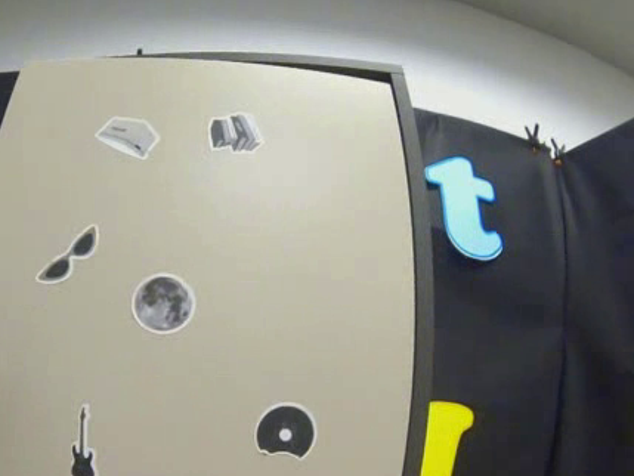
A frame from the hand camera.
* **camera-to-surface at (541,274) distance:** 1.015 metres
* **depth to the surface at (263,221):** 0.337 metres
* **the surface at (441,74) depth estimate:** 1.254 metres
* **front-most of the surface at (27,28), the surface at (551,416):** The surface at (551,416)
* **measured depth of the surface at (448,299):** 0.928 metres
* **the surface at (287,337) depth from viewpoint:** 0.306 metres
